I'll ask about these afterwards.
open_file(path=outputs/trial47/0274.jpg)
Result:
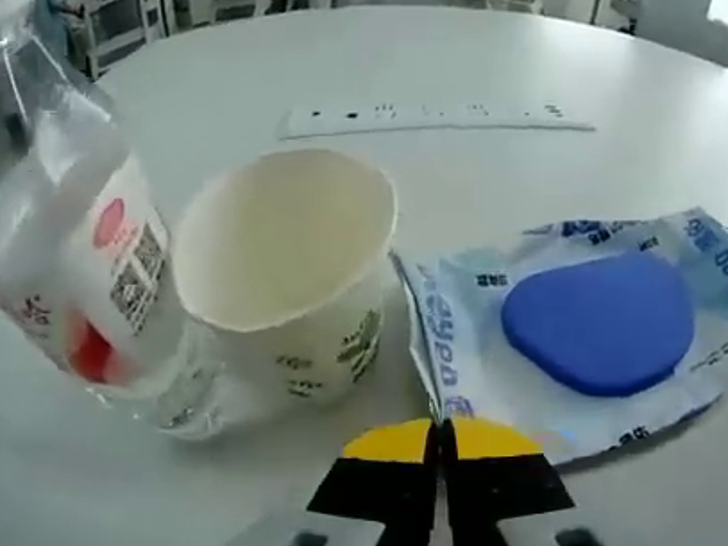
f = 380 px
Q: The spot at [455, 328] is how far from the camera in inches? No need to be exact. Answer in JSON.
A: {"estimate_in": 6}
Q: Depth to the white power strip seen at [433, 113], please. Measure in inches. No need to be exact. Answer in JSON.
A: {"estimate_in": 12}
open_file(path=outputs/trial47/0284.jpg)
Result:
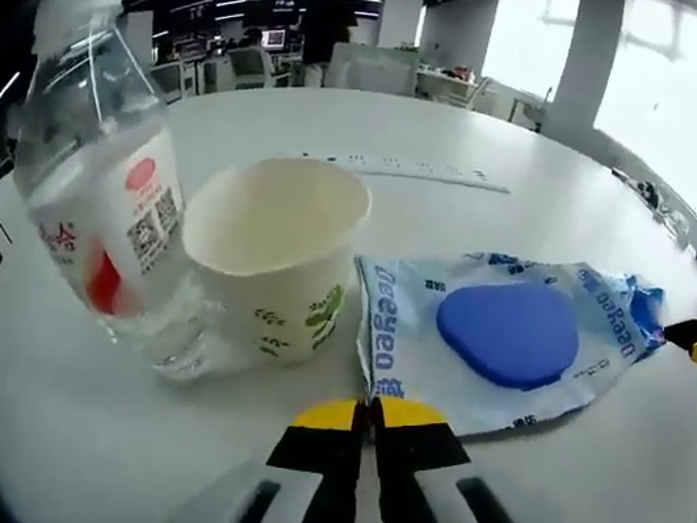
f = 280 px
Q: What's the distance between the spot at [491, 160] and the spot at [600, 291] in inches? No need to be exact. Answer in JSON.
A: {"estimate_in": 12}
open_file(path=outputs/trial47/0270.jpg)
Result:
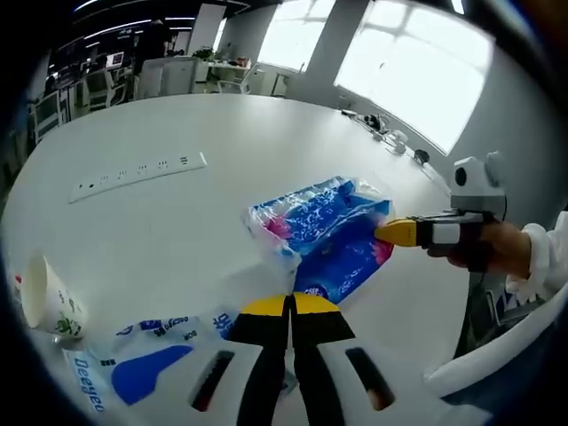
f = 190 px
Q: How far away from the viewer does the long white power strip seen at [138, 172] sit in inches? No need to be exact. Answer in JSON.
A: {"estimate_in": 10}
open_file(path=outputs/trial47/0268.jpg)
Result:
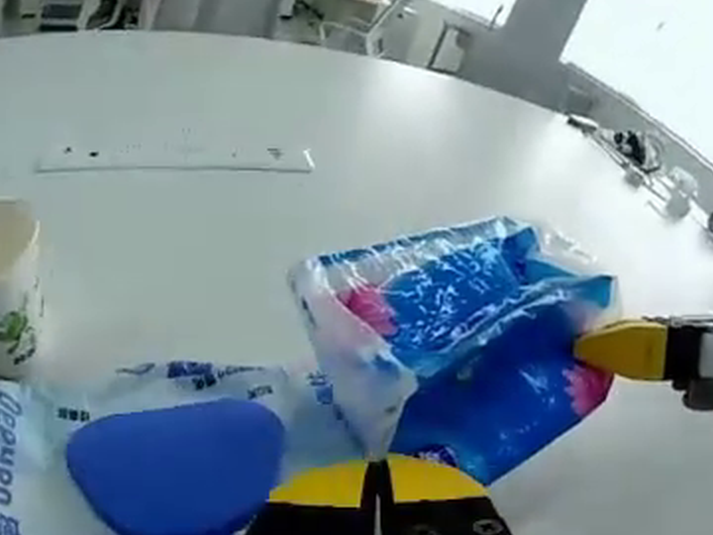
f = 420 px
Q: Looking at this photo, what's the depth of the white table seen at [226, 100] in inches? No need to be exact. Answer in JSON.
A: {"estimate_in": 21}
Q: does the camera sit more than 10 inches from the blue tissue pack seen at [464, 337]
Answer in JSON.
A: {"estimate": false}
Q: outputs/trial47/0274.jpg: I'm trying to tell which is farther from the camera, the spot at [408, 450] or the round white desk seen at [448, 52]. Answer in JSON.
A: {"estimate": "round white desk seen at [448, 52]"}
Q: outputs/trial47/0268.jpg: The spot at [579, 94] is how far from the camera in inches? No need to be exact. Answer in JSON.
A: {"estimate_in": 79}
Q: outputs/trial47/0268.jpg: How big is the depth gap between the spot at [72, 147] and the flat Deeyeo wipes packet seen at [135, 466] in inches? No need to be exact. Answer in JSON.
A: {"estimate_in": 8}
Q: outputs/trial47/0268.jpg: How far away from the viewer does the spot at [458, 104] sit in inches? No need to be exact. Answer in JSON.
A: {"estimate_in": 33}
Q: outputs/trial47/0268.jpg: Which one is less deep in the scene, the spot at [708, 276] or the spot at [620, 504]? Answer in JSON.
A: {"estimate": "spot at [620, 504]"}
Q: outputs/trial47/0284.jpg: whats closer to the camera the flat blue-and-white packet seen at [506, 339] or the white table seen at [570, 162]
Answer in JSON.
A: {"estimate": "flat blue-and-white packet"}
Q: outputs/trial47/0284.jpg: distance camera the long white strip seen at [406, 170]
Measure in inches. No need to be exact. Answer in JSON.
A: {"estimate_in": 12}
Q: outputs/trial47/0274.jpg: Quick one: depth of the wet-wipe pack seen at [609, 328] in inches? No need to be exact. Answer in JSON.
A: {"estimate_in": 6}
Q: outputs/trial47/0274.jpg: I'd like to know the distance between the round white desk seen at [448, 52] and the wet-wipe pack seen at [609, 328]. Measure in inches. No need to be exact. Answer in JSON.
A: {"estimate_in": 17}
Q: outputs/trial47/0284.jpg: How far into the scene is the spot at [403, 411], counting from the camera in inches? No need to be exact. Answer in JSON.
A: {"estimate_in": 3}
